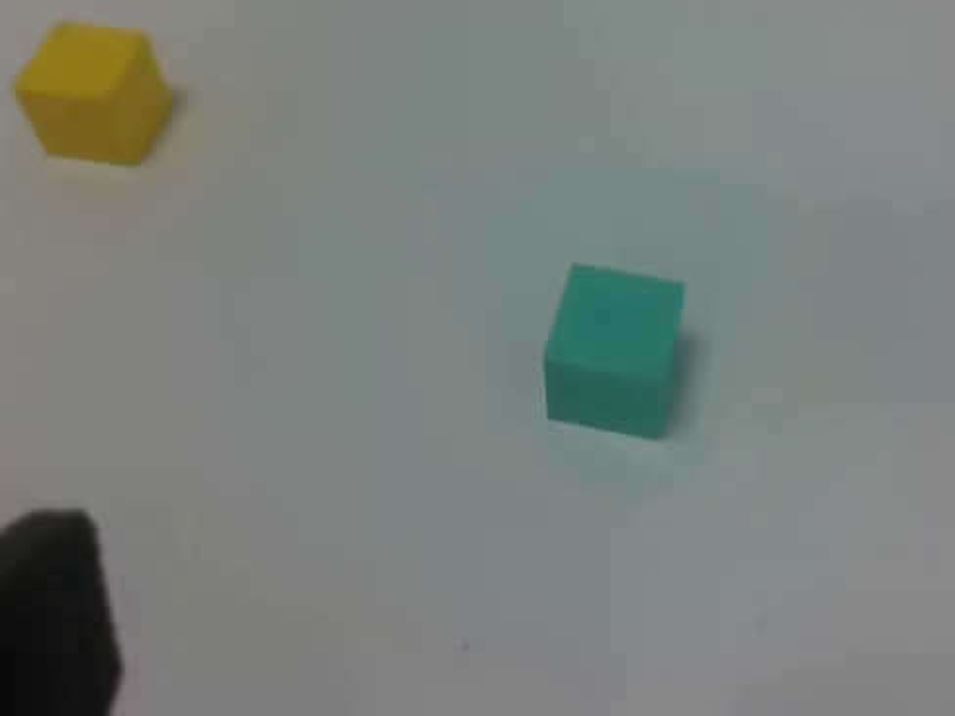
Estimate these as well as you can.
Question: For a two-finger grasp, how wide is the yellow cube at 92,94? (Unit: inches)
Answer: 2.5 in

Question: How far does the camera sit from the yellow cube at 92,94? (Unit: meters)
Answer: 0.479 m

